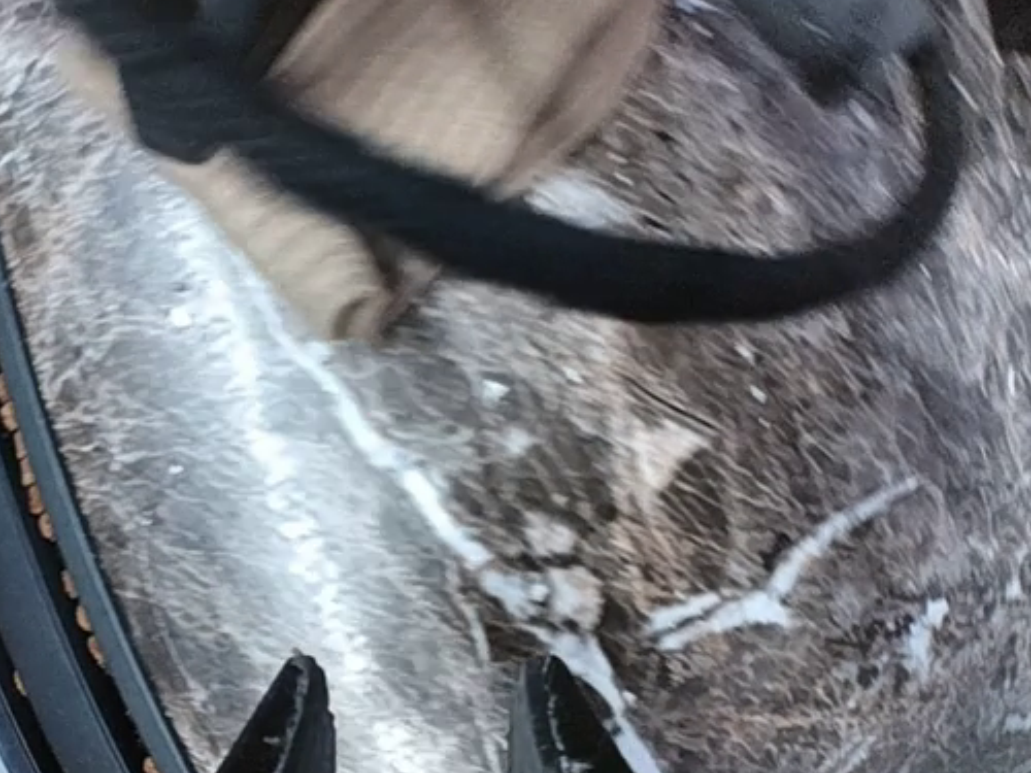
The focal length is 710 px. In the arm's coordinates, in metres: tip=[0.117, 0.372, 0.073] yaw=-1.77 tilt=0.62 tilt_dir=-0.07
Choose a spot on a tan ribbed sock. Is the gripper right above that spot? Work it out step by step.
Tan ribbed sock: pixel (475, 62)
Where the gripper would land: (454, 594)
Offset right in the picture ~ 0.006 m
Offset up in the picture ~ 0.113 m
Picture right, in the arm's axes = (cos(yaw), sin(yaw)) = (cos(-1.77), sin(-1.77)) = (-0.198, -0.980)
Picture up, in the arm's axes = (-sin(yaw), cos(yaw)) = (0.980, -0.198)
Move = offset right * picture right + offset up * picture up = 0.006 * (-0.198, -0.980) + 0.113 * (0.980, -0.198) = (0.110, -0.028) m
New position = tip + move = (0.117, 0.372) + (0.110, -0.028) = (0.227, 0.344) m
Distance to move = sqrt(0.110**2 + (-0.028)**2) = 0.114 m
Lined up (within 0.02 m)? 0.114 >= 0.02, so no
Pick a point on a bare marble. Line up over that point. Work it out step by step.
Bare marble: pixel (801, 539)
Where the gripper would land: (454, 594)
Offset right in the picture ~ 0.074 m
Offset up in the picture ~ 0.011 m
Picture right, in the arm's axes = (cos(yaw), sin(yaw)) = (cos(-1.77), sin(-1.77)) = (-0.198, -0.980)
Picture up, in the arm's axes = (-sin(yaw), cos(yaw)) = (0.980, -0.198)
Move = offset right * picture right + offset up * picture up = 0.074 * (-0.198, -0.980) + 0.011 * (0.980, -0.198) = (-0.004, -0.075) m
New position = tip + move = (0.117, 0.372) + (-0.004, -0.075) = (0.113, 0.297) m
Distance to move = sqrt((-0.004)**2 + (-0.075)**2) = 0.075 m
Lined up to begin with (within 0.02 m)? 0.075 >= 0.02, so no
